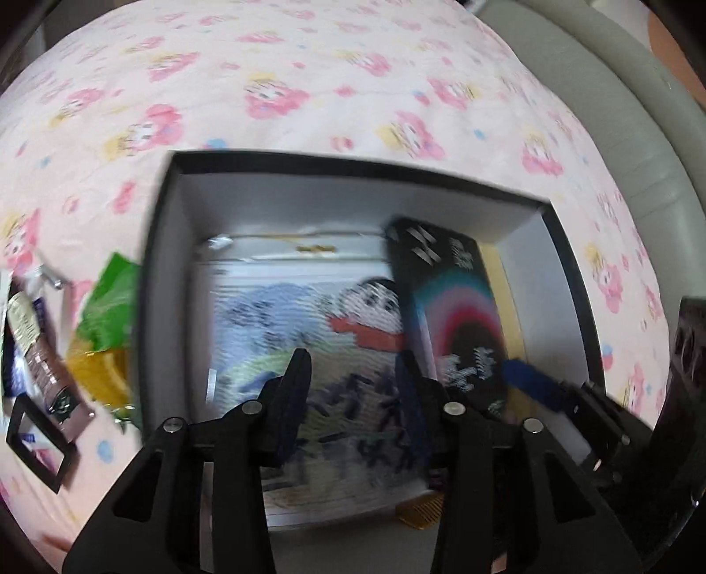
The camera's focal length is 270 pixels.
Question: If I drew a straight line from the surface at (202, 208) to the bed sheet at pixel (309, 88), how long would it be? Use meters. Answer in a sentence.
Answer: I'd say 0.245 metres.

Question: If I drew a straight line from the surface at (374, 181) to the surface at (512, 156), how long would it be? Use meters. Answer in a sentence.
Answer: I'd say 0.310 metres.

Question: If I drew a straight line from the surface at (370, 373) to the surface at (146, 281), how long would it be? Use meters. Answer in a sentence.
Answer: I'd say 0.131 metres.

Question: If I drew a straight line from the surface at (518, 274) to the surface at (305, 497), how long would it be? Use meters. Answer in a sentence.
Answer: I'd say 0.267 metres.

